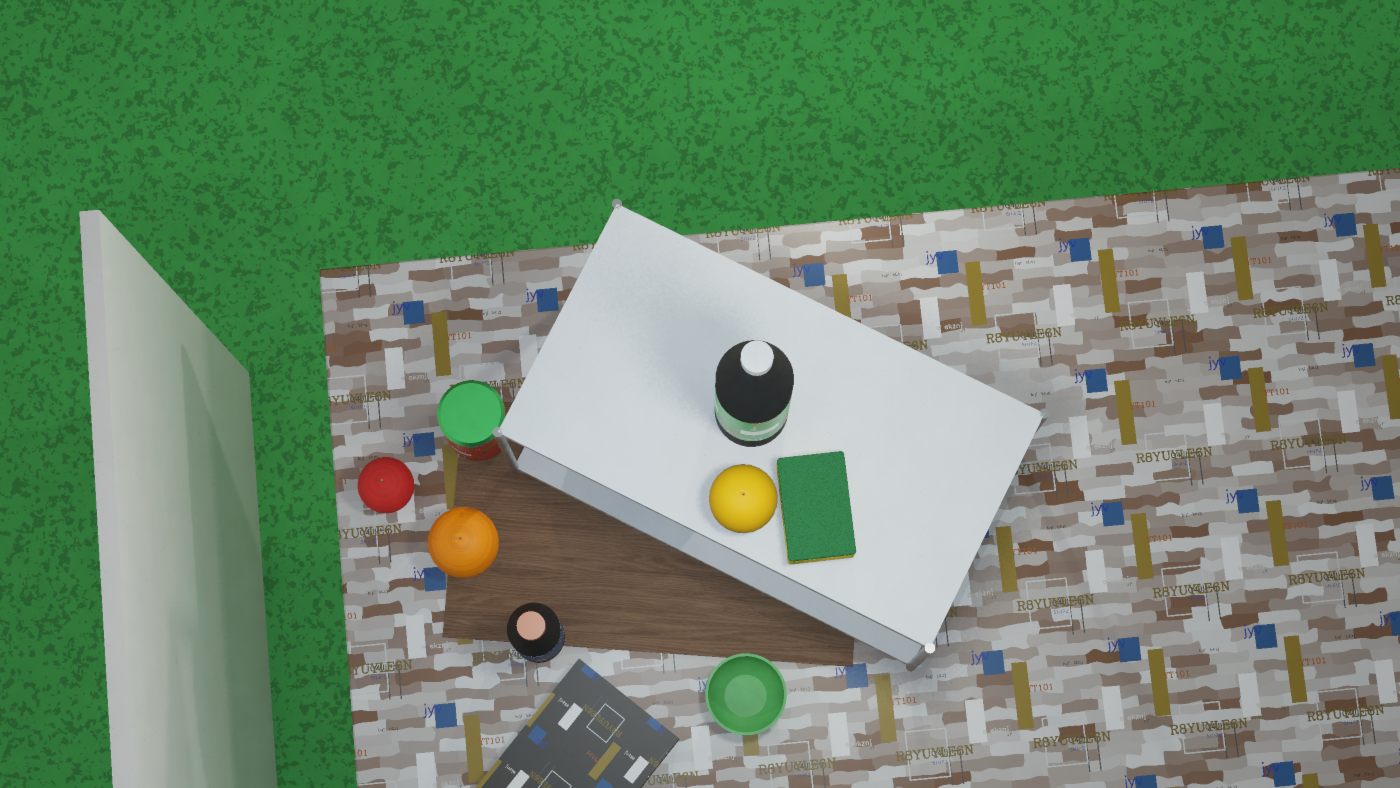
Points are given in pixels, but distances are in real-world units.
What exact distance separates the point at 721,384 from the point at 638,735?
21.16 inches

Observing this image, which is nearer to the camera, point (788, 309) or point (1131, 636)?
point (788, 309)

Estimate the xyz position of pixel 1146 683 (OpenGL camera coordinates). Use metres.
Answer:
(0.495, -0.321, -2.999)

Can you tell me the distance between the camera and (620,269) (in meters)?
2.812

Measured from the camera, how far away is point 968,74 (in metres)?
3.760

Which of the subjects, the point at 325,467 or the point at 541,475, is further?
the point at 325,467

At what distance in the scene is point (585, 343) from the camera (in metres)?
2.799

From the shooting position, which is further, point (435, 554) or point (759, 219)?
point (759, 219)

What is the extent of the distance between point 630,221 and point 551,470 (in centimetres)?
34.8

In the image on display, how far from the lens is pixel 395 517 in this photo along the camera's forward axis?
9.948 feet

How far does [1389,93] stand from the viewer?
375.4 centimetres

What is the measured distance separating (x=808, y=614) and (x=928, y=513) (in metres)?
0.286

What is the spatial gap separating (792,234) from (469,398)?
0.428 meters

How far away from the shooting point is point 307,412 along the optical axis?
12.069 ft

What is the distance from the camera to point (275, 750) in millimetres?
3600

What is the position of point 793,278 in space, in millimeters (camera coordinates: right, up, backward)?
(106, 132, -3079)

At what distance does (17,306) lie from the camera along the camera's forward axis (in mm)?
3704
